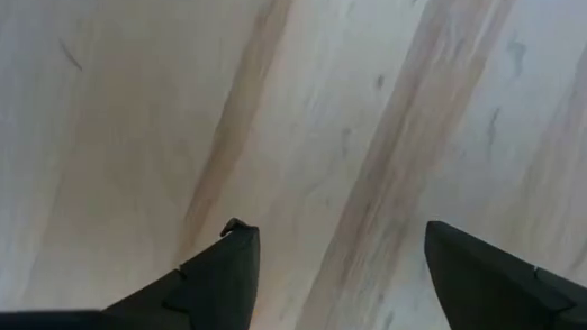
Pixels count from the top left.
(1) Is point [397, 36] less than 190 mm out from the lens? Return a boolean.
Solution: true
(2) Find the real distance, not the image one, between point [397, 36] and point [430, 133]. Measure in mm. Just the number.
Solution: 31
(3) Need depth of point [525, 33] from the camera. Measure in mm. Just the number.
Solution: 103
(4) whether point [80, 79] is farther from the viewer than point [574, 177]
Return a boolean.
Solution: true
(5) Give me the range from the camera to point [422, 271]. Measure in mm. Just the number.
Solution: 114
